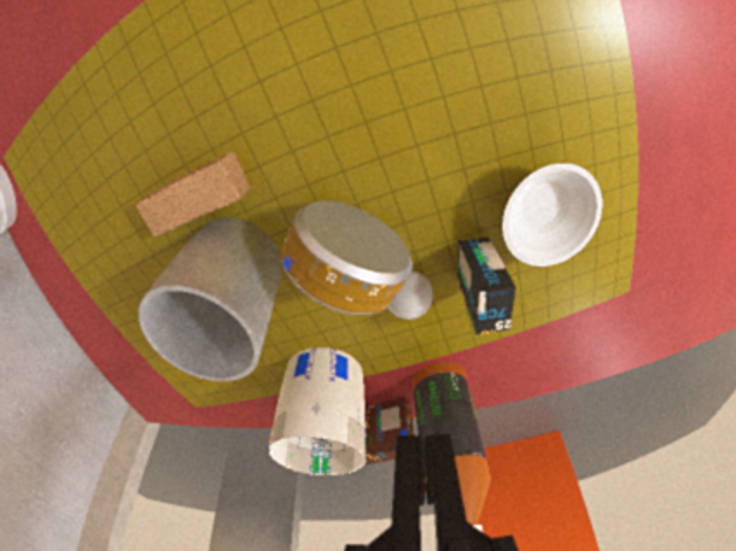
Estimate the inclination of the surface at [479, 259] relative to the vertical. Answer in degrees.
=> 0
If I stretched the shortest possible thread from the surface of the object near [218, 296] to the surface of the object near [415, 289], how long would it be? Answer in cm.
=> 8.7
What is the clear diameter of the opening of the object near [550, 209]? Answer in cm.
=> 7.8
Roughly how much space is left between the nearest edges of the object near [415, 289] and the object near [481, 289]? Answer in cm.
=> 2.5
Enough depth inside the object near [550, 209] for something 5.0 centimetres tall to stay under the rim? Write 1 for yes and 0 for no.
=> 0
